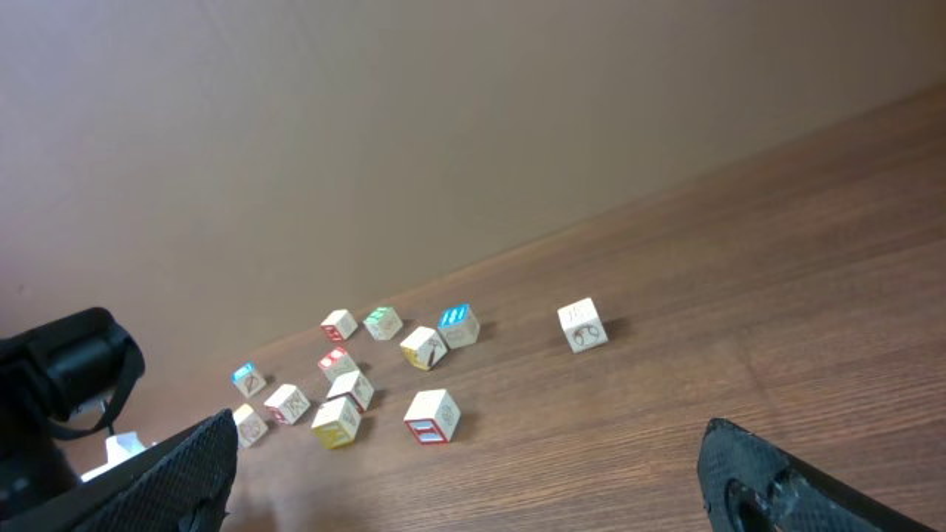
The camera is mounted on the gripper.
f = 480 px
Quick check: width of the shell-and-W cube @ (422, 346)? (Unit: millimetres) A rough figure will do. Number only.

39

the blue-faced cube @ (458, 325) how wide
(Unit: millimetres) A rough figure will do. Number only.

35

For my lab report, what is the width of the cream cube @ (432, 418)? (Unit: millimetres) A rough figure will do. Number only.

38

Calculate the distance from the cream cube @ (432, 418) to the shell-and-W cube @ (422, 346). (Unit: millimetres) A rough figure will do. Number only.

114

